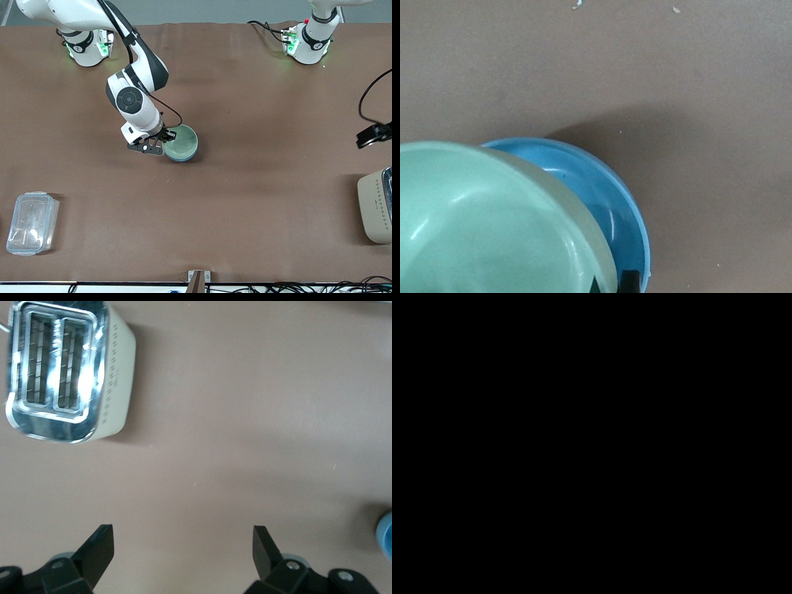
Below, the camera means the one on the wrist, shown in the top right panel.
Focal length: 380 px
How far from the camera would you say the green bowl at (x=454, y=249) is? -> 19.4 cm.
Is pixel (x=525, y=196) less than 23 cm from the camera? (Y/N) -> Y
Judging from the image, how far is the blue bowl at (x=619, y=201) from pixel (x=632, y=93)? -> ~6.8 cm
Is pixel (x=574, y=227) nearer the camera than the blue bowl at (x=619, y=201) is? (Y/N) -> Y
